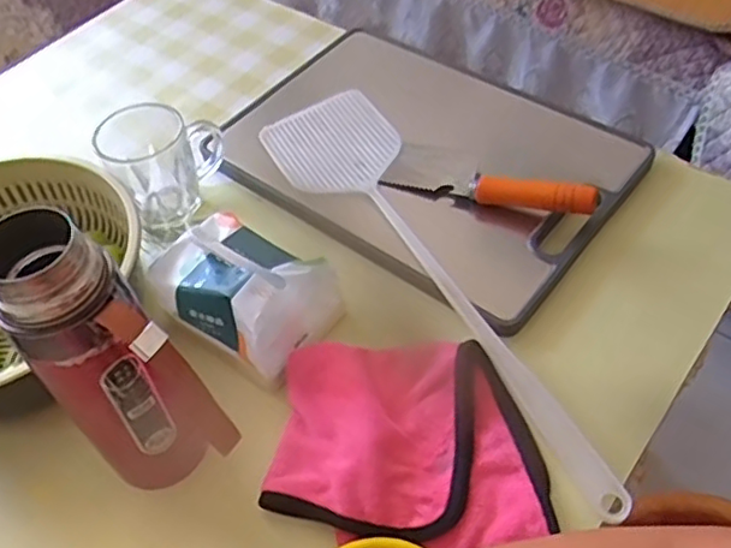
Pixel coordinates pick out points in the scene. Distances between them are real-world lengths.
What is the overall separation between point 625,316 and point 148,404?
353mm

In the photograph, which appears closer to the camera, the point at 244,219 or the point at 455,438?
the point at 455,438

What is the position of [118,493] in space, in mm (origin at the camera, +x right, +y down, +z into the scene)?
(-165, 147, 469)

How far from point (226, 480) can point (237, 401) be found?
0.191ft

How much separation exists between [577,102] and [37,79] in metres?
0.71

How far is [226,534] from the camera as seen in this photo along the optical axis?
1.500 ft

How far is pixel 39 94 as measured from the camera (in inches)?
30.45

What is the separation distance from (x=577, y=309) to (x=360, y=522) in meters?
0.23

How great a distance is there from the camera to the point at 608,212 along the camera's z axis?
0.56 meters

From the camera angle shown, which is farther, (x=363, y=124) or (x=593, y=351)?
(x=363, y=124)

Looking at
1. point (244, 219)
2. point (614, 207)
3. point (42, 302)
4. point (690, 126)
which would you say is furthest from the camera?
point (690, 126)

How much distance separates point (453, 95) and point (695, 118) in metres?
0.39

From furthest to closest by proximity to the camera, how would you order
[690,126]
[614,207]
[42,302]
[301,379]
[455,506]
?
[690,126] → [614,207] → [301,379] → [455,506] → [42,302]

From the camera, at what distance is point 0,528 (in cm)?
46.8

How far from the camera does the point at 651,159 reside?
0.59 meters

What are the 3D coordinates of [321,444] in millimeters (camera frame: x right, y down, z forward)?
(-29, 114, 470)

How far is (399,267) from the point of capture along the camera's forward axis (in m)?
0.56

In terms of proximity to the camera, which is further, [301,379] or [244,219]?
[244,219]

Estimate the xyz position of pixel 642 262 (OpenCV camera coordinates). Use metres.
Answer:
(0.219, -0.009, 0.555)

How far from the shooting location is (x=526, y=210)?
570 millimetres

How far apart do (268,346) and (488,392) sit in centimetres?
15.6

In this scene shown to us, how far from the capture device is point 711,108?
34.39 inches

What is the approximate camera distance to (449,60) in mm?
1093
